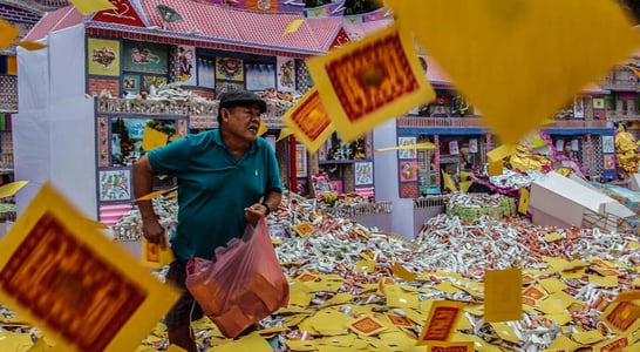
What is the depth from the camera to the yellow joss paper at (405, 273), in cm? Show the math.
Edge pixels: (392, 265), (415, 279)
Actual span parallel to the image plane ~ 21.7 cm
Apparent span = sqrt((415 - 392)**2 + (279 - 265)**2) = 27 px
Focal length ~ 590 px
Distance from the camera = focal length * actual span / apparent span = 590 * 21.7 / 27 = 474.2 cm
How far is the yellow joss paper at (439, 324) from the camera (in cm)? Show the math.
Edge pixels: (418, 342), (464, 304)
Actual span parallel to the image plane ~ 27.5 cm
Apparent span = sqrt((464 - 418)**2 + (342 - 304)**2) = 60 px
Distance from the camera = focal length * actual span / apparent span = 590 * 27.5 / 60 = 270.4 cm
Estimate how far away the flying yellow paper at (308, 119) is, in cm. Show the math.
Edge pixels: (283, 122), (318, 90)
Actual span parallel to the image plane ~ 16.5 cm
Apparent span = sqrt((318 - 283)**2 + (122 - 90)**2) = 47 px
Distance from the camera = focal length * actual span / apparent span = 590 * 16.5 / 47 = 207.1 cm
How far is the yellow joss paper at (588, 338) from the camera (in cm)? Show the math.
Edge pixels: (573, 339), (603, 335)
Actual span parallel to the image plane ~ 17.6 cm
Apparent span = sqrt((603 - 573)**2 + (339 - 335)**2) = 30 px
Distance from the camera = focal length * actual span / apparent span = 590 * 17.6 / 30 = 346.1 cm
